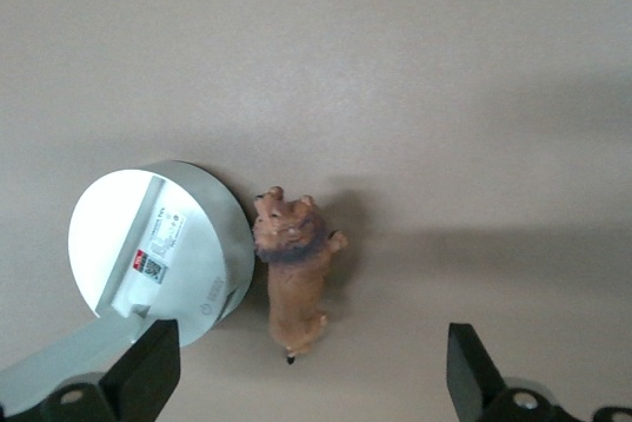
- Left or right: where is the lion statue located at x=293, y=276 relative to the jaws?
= left
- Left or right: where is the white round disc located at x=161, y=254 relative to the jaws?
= left
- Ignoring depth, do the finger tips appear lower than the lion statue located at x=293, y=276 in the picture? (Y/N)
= Y.
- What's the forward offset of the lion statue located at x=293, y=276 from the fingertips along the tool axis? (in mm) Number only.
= 65
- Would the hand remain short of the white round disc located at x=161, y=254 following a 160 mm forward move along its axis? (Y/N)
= N.
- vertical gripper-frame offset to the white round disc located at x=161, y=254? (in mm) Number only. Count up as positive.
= 2
